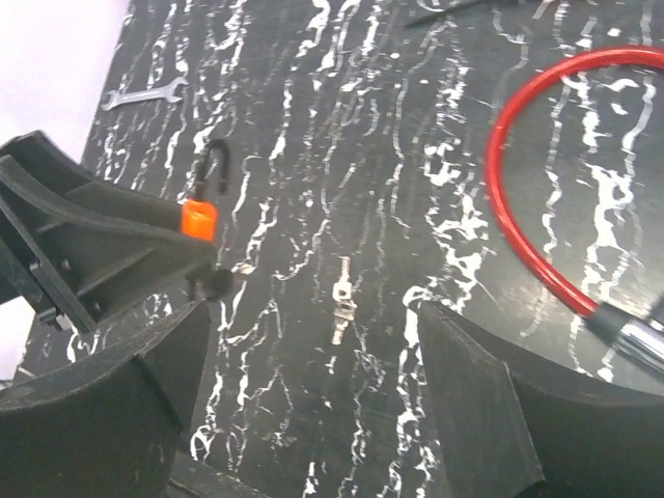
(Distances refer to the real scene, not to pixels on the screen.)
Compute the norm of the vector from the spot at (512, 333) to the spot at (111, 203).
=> 30.1 centimetres
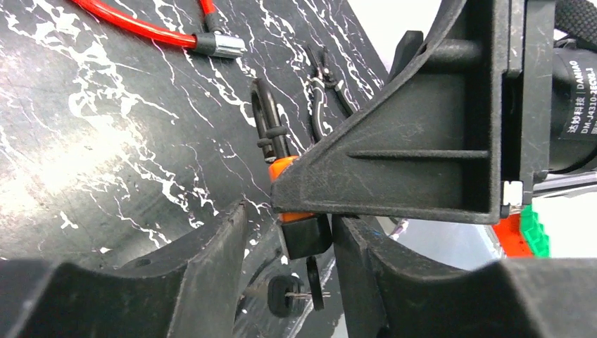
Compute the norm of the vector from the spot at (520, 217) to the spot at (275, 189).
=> 288.6 centimetres
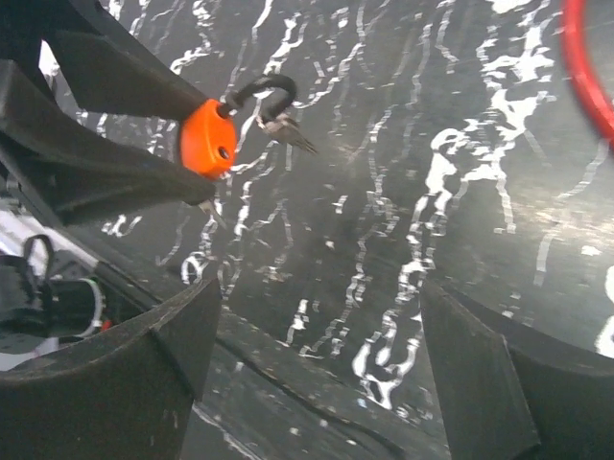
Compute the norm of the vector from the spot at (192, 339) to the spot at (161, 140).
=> 39.6 centimetres
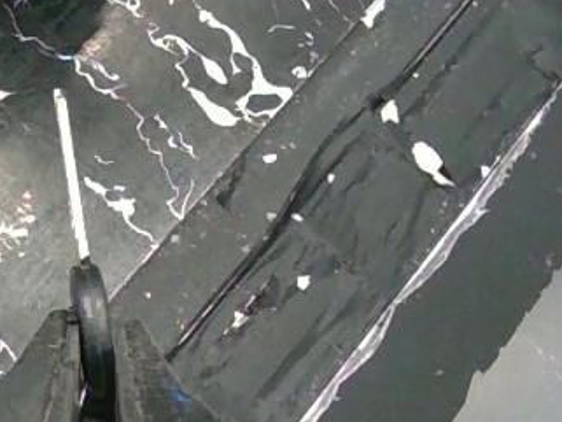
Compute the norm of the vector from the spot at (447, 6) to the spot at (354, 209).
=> 12.1 centimetres
